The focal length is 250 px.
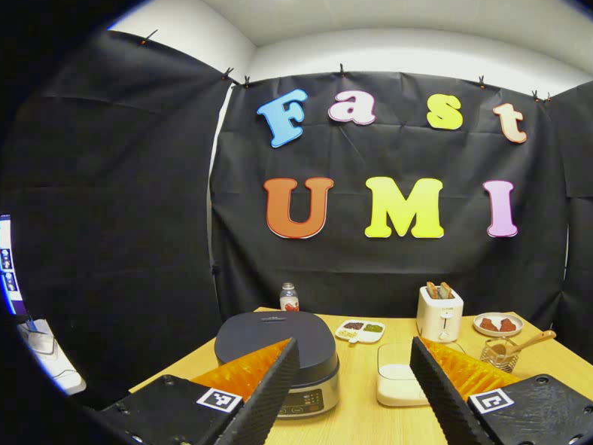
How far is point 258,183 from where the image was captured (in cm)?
107.9

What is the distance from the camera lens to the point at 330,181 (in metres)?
0.986

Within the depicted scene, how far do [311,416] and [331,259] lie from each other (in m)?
0.714

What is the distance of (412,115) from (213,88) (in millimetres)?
1000

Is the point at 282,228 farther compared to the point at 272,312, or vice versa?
the point at 282,228

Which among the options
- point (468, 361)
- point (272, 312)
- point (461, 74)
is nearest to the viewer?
point (468, 361)

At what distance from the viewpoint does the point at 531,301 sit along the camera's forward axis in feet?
1.990

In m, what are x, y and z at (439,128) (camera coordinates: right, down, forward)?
(0.601, -0.500, 0.860)

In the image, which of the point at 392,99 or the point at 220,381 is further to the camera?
the point at 392,99

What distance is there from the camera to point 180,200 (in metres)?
0.985

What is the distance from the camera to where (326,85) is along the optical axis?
1.039 metres

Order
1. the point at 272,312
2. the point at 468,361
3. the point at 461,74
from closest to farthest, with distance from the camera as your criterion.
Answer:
1. the point at 468,361
2. the point at 272,312
3. the point at 461,74

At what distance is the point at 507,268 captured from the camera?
2.280 ft

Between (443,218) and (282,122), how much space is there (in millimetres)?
891

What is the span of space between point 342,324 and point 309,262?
323 millimetres

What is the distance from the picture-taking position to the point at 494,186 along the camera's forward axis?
2.471ft

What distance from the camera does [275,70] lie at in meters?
1.152

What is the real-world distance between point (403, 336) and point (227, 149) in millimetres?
1180

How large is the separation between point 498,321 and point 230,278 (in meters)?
1.152

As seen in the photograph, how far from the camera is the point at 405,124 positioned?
907 mm

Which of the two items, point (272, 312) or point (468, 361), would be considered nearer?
point (468, 361)

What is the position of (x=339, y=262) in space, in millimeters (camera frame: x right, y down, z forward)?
(169, 183, 948)

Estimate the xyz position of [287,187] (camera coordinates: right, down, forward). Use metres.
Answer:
(-0.045, -0.173, 1.039)
